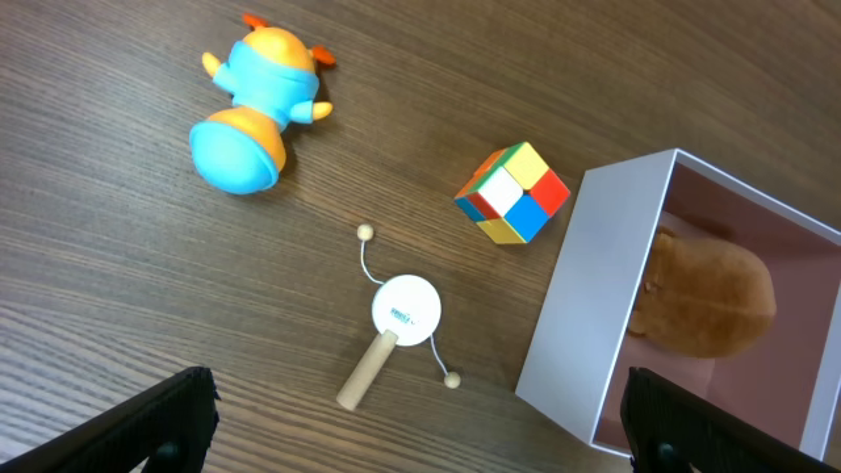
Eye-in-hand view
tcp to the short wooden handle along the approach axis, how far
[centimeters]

about 15.5 centimeters

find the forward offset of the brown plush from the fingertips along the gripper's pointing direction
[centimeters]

about 17.4 centimeters

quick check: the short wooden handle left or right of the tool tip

left

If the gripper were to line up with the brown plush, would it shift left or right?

right

